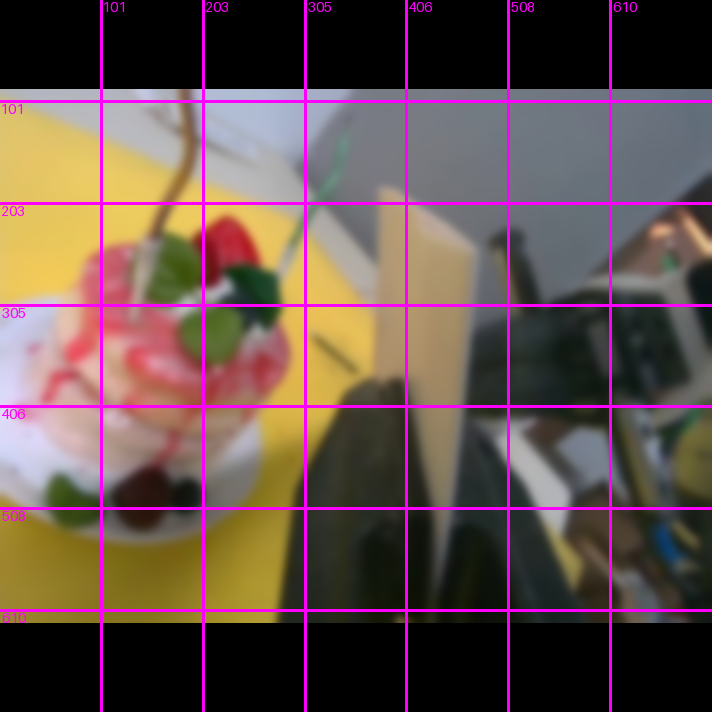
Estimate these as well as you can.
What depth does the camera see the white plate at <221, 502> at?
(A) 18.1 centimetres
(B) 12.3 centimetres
A

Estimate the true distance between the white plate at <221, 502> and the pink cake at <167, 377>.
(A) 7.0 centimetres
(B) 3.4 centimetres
A

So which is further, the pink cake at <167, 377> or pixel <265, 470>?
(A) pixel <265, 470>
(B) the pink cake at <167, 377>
A

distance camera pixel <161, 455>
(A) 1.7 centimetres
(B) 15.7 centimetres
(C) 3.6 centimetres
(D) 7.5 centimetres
B

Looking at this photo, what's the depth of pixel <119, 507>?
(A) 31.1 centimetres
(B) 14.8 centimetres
B

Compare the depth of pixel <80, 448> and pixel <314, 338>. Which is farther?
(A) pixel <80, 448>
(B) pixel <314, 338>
B

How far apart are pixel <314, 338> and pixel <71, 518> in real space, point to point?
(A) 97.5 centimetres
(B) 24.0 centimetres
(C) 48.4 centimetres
B

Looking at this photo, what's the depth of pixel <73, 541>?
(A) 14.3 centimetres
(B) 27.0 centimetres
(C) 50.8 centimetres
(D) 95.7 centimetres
A

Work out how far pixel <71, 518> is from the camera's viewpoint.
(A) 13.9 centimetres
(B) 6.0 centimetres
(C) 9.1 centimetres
A

